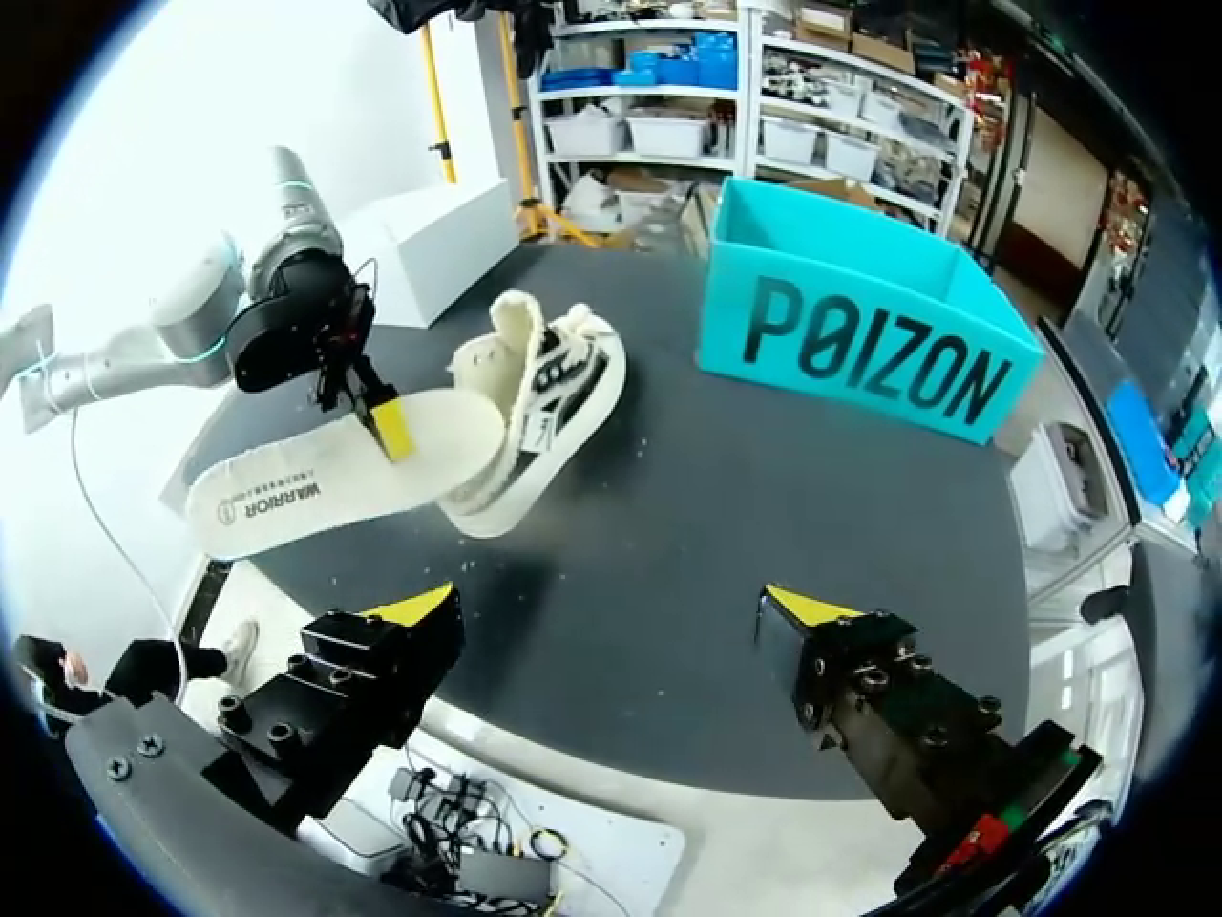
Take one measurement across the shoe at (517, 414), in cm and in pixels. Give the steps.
Real span ≈ 13.1 cm
Endpoints: (453, 362), (570, 456)
Apparent span = √((570 − 453)² + (456 − 362)²) = 150 px
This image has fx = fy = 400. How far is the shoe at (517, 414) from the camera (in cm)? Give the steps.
Depth = focal length × real span / apparent span = 400 × 13.1 / 150 = 34.9 cm
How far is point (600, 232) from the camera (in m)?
2.293
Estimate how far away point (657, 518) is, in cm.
32.8
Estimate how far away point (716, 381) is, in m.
0.426
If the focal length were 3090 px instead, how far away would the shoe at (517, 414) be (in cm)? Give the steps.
Depth = focal length × real span / apparent span = 3090 × 13.1 / 150 = 269.9 cm
